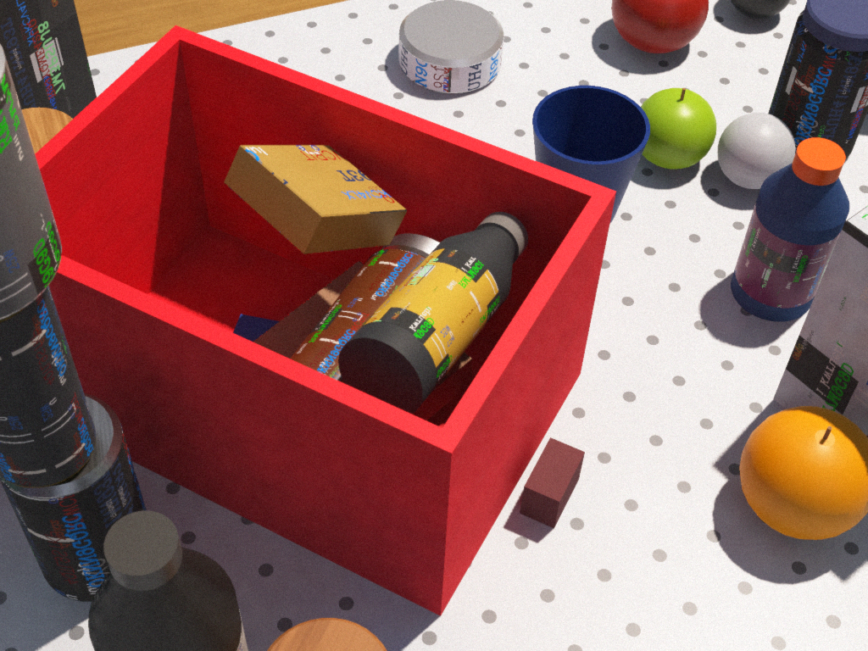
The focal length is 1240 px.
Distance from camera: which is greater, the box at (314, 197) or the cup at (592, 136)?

cup

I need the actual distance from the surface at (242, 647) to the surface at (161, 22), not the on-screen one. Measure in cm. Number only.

180.5

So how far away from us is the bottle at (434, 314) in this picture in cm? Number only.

63.6

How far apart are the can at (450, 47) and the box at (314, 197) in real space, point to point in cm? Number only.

34.7

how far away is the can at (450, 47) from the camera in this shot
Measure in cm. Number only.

98.6

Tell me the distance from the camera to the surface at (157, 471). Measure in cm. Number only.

76.7

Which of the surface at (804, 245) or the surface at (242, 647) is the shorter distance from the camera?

surface at (242, 647)

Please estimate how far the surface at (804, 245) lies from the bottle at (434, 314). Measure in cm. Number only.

29.3

